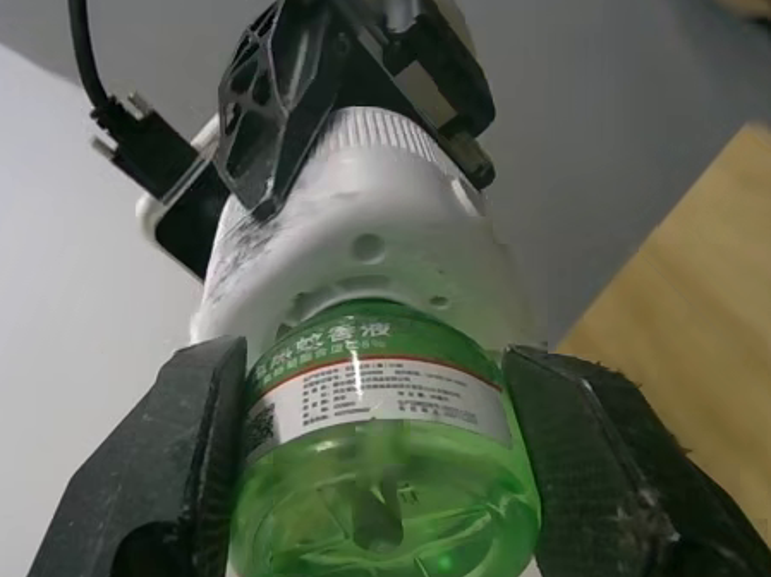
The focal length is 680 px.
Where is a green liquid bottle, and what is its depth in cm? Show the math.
Pixel: (390, 507)
Edge pixels: (245, 449), (533, 481)
Apparent size = √((533 - 245)² + (481 - 449)²) = 290 px
Actual size ≈ 3.6 cm
Depth = focal length × actual size / apparent size = 680 × 3.6 / 290 = 8.4 cm
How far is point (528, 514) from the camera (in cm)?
8.5
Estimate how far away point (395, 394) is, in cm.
8.4
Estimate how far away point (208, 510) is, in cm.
6.8
